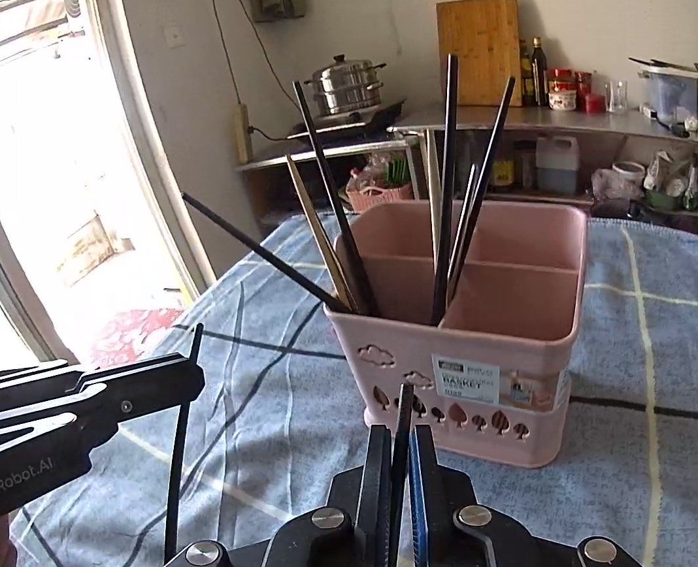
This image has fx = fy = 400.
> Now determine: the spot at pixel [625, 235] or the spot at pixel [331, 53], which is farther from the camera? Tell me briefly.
The spot at pixel [331, 53], it's more distant.
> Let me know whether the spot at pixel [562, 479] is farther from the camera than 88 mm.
yes
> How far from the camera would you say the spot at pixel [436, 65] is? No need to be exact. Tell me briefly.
1417 mm, roughly.
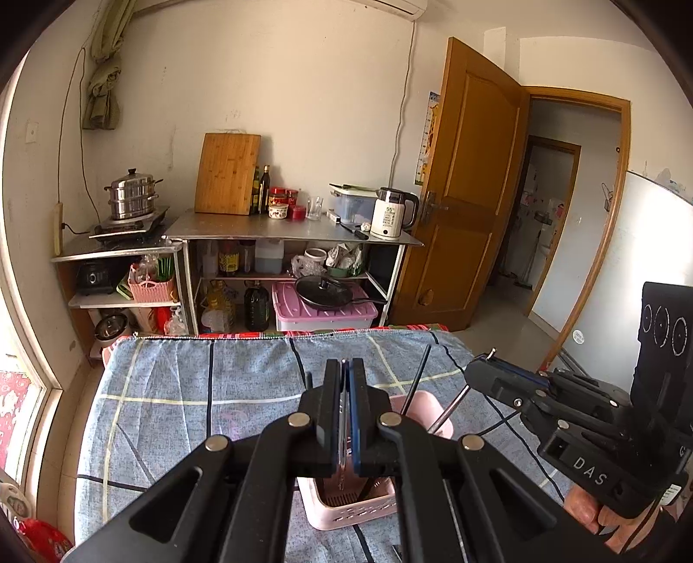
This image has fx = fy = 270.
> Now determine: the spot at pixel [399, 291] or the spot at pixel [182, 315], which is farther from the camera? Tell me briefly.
The spot at pixel [399, 291], it's more distant.
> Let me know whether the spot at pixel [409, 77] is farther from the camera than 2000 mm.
no
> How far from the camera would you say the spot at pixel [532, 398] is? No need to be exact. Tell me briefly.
109 mm, roughly.
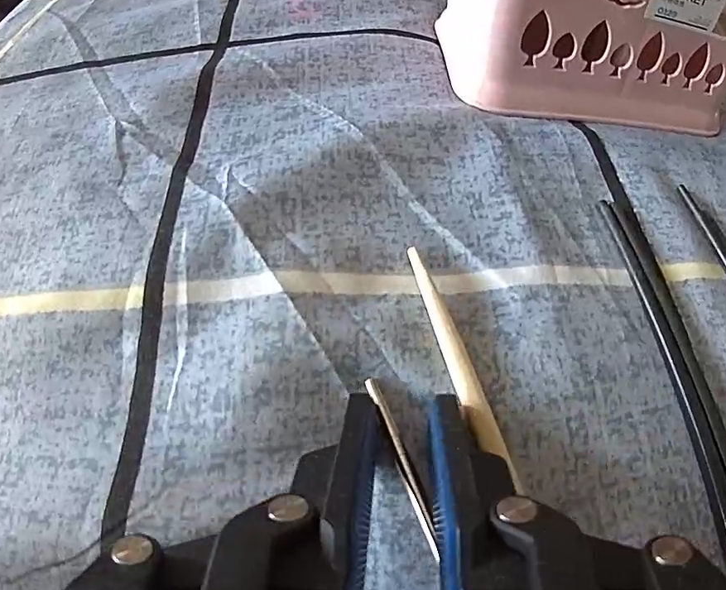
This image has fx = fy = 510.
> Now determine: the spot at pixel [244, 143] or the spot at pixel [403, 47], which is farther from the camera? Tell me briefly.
The spot at pixel [403, 47], it's more distant.
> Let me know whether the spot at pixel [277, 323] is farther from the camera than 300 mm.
no
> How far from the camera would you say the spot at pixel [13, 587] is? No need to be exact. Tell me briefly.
93 mm, roughly.
